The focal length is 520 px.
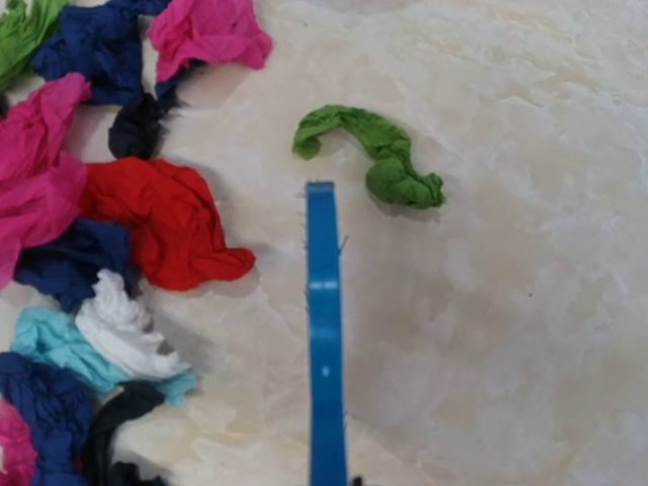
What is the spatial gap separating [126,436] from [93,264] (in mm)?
74

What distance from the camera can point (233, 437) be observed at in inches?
8.27

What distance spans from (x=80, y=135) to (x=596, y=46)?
305 mm

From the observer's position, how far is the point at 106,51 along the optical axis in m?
0.23

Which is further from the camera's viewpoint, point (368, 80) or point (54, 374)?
point (368, 80)

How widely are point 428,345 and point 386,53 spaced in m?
0.15

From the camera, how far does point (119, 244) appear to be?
20.2 cm

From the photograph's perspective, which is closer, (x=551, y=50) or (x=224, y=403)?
(x=224, y=403)

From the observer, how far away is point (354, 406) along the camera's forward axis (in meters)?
0.22

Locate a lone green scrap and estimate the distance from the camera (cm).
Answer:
(377, 159), 24.1 cm

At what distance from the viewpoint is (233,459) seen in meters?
0.21

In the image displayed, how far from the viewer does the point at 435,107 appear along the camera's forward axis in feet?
0.86

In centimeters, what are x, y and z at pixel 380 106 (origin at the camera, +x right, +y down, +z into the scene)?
(3.1, -6.9, 25.7)

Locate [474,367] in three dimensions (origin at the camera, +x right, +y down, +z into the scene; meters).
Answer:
(0.072, 0.057, 0.231)

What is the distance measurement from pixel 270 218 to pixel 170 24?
100 mm

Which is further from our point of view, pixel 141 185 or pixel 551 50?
pixel 551 50

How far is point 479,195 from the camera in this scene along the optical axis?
0.829 ft

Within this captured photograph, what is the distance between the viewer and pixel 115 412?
0.20 meters
